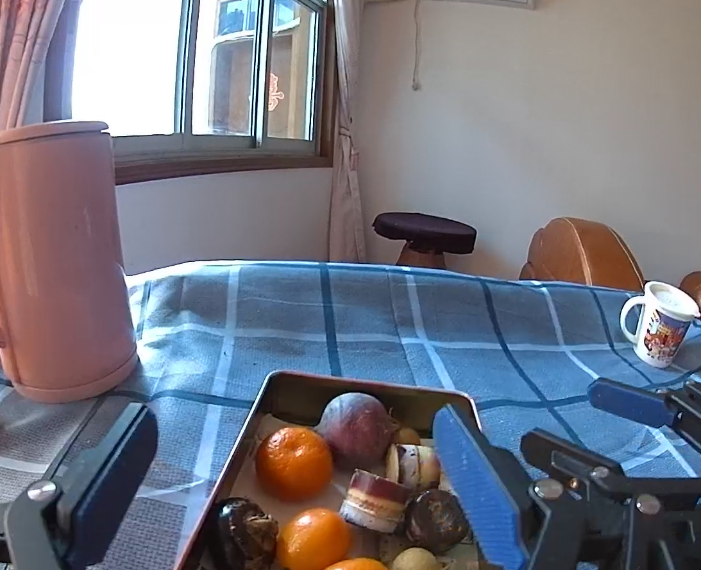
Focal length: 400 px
1. How far is the spot at x=469, y=278 beyond the reddish round fruit at x=360, y=432 as seen from the camera? Use inches.
10.4 inches
2. Measure how far the pink kettle at x=49, y=275 and the reddish round fruit at x=360, y=432 are from each other. Use inches.
10.1 inches
3. What distance separates the metal tray at x=356, y=384 from the camera? Use inches.
10.7 inches
4. Camera distance of the pink kettle at x=49, y=275? Use inches.
9.3 inches
